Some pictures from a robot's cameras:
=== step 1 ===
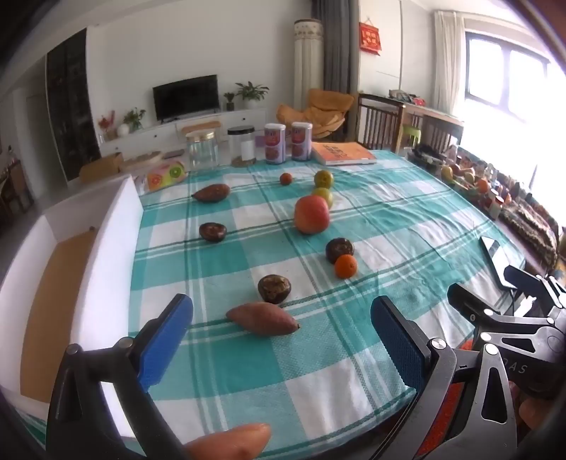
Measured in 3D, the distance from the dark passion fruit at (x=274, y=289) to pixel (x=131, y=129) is 3.08 metres.
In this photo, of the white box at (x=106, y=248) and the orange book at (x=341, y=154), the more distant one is the orange book.
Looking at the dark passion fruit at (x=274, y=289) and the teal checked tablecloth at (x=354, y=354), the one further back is the dark passion fruit.
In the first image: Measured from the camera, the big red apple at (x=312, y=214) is 0.35 metres away.
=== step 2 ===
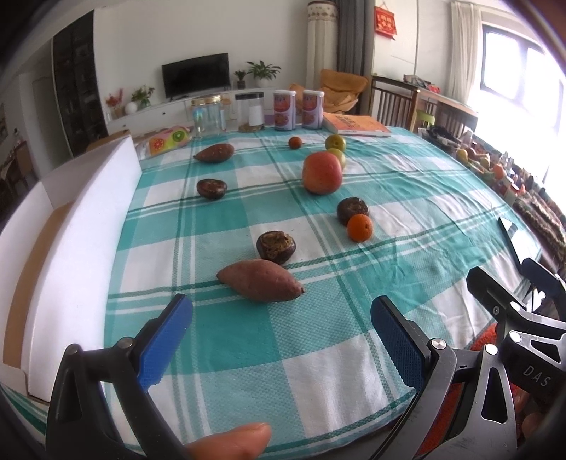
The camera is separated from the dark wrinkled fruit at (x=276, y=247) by 0.23 metres.
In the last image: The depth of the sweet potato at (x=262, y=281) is 0.19 metres.
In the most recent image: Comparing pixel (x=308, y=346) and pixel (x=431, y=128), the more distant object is pixel (x=431, y=128).
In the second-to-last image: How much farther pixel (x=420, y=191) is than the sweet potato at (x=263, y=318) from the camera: 0.30 metres.
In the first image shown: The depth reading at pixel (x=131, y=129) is 2.15 metres.
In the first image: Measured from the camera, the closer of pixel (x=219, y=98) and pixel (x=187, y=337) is pixel (x=187, y=337).
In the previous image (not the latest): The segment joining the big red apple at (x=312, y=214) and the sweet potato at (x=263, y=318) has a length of 0.19 metres.
